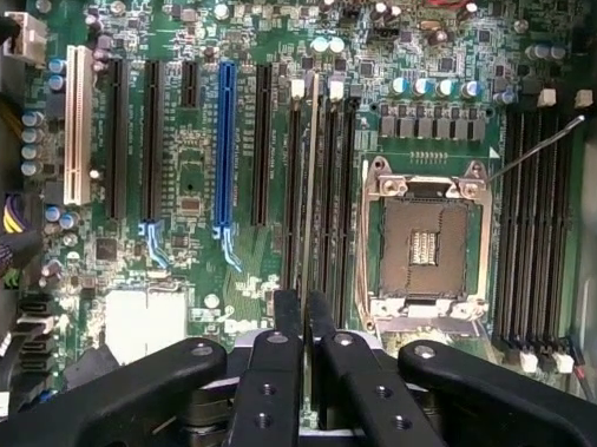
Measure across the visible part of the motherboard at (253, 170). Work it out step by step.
True size ≈ 27.6 cm
Edges: (25, 185), (513, 154)
Apparent size = sqrt((513 - 25)^2 + (185 - 154)^2) = 489 px
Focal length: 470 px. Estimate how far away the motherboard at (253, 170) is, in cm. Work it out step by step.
Depth = focal length * true size / apparent size = 470 * 27.6 / 489 = 26.5 cm
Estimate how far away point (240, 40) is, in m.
0.259
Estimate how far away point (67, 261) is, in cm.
26.3
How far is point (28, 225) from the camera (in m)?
0.226
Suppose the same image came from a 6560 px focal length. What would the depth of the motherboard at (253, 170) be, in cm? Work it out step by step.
Depth = focal length * true size / apparent size = 6560 * 27.6 / 489 = 370.3 cm
